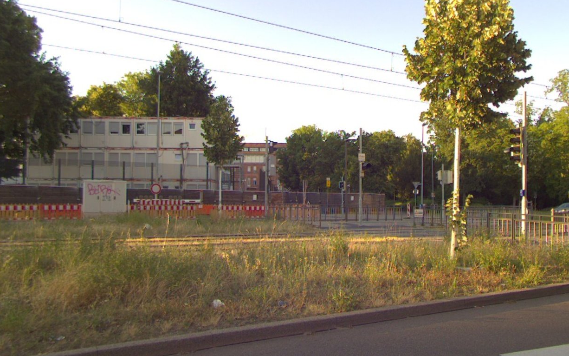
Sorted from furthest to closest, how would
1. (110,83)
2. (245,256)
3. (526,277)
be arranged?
(110,83) → (245,256) → (526,277)

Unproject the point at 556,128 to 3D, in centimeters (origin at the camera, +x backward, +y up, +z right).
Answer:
(-6169, 643, 3728)

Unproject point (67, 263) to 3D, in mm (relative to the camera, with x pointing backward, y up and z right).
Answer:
(-6461, -1150, -3039)

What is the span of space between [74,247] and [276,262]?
3.33m

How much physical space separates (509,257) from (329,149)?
61014 millimetres

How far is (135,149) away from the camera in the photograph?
142 ft

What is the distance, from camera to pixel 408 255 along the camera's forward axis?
844 cm

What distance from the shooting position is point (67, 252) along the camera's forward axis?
6.54 metres

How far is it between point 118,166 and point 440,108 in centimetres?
3879

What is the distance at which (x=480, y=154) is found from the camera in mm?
61383

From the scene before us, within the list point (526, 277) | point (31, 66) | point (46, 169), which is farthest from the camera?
point (46, 169)

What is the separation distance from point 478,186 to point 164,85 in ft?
158

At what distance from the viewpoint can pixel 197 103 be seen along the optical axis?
53.9 metres

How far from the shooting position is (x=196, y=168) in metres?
43.3

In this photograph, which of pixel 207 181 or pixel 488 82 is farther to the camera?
pixel 207 181

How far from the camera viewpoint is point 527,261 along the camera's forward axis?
8224mm

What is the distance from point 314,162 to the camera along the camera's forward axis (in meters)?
72.2

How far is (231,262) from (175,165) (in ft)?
120

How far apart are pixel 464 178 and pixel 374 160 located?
60.0ft

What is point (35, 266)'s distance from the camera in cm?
781

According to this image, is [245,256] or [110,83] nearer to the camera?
[245,256]

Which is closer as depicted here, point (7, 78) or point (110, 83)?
point (7, 78)

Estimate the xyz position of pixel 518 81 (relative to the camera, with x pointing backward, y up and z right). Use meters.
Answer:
(-8.66, 1.77, 4.48)
